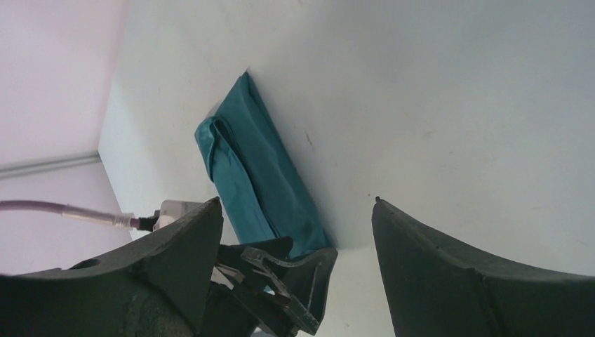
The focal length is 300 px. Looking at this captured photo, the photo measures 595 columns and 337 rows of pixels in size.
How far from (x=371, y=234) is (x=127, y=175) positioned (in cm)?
71.2

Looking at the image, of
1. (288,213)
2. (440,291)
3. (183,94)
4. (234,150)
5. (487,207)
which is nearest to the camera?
(440,291)

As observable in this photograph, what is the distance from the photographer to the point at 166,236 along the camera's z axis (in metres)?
0.095

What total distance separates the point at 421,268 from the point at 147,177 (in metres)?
0.699

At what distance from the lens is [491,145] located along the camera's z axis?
0.672ft

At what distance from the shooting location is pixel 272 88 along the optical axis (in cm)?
34.0

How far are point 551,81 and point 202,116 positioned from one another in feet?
1.343

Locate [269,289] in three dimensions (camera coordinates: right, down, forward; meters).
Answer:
(-0.025, 0.098, 0.246)

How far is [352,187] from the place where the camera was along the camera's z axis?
0.293m

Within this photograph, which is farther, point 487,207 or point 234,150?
point 234,150

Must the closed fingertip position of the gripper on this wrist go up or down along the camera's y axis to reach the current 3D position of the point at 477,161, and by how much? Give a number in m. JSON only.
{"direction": "up", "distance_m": 0.022}

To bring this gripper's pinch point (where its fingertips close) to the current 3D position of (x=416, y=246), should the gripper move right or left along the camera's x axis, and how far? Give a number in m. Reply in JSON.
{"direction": "right", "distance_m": 0.037}

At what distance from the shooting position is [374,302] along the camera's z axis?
0.306m

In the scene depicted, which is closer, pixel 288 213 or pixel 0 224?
pixel 288 213

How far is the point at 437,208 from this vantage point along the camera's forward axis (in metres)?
0.240

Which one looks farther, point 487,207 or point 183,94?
point 183,94

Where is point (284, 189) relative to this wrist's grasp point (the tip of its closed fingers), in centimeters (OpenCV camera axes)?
(-1.7, 0.8, 20.5)

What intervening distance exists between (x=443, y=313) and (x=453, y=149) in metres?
0.173

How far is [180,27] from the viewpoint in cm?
44.6

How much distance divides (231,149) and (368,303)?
248 mm

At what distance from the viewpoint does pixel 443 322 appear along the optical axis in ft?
0.249

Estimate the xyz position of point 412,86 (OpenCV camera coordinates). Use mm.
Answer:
(87, -63, 233)

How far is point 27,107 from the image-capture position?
25.97 inches

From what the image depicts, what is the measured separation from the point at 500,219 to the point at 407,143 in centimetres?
8.5

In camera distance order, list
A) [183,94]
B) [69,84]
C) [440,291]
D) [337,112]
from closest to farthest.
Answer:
[440,291]
[337,112]
[183,94]
[69,84]

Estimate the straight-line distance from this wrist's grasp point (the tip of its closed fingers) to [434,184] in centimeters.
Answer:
14.0

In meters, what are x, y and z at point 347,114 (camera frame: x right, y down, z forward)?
(0.044, -0.050, 0.280)
